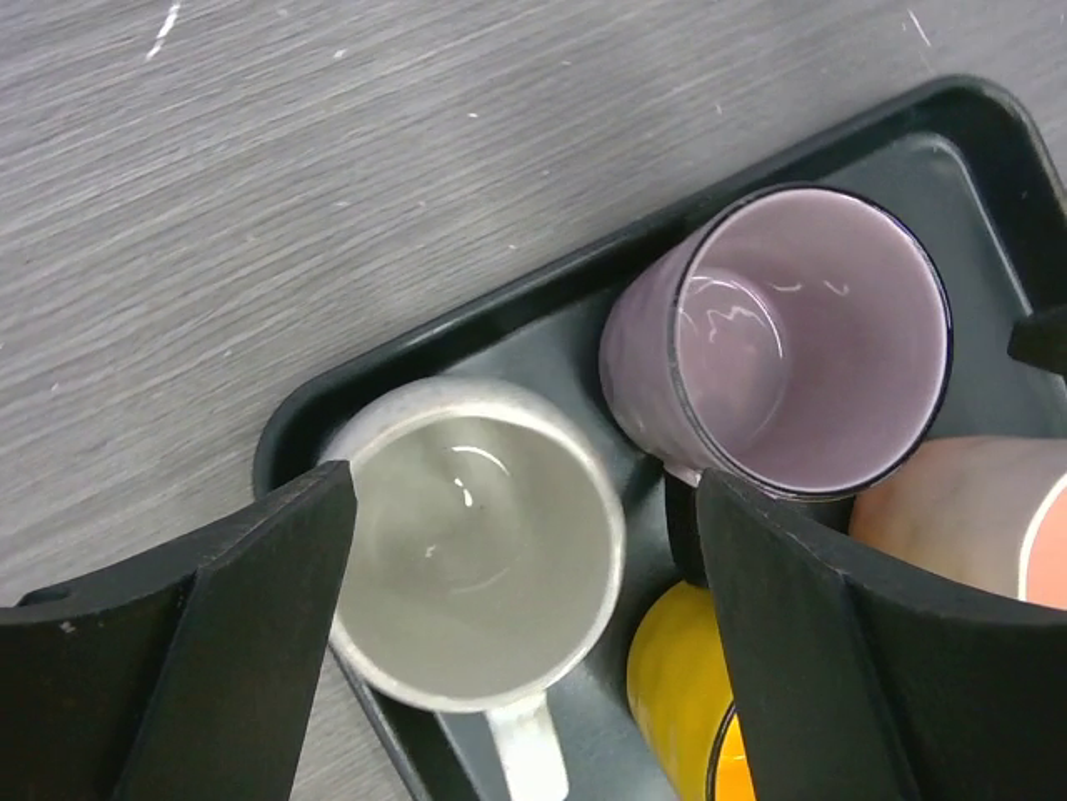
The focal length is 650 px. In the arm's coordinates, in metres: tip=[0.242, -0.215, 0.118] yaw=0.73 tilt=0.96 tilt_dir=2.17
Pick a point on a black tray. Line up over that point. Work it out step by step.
Black tray: at (951, 154)
Spot straight below the gripper: (480, 464)
Offset right in the image ≈ 0.208 m
Offset up in the image ≈ 0.138 m
Image right, in the arm's axes = (cos(yaw), sin(yaw)) = (cos(0.73), sin(0.73)) = (0.745, 0.667)
Image up, in the arm's axes = (-sin(yaw), cos(yaw)) = (-0.667, 0.745)
Move = offset right · image right + offset up · image up = 0.208 · (0.745, 0.667) + 0.138 · (-0.667, 0.745) = (0.063, 0.242) m
Goal = tip + move = (0.242, -0.215) + (0.063, 0.242) = (0.305, 0.027) m
Distance to move = √(0.063² + 0.242²) = 0.250 m
Lined up before moving (within 0.02 m)? 0.250 ≥ 0.02, so no
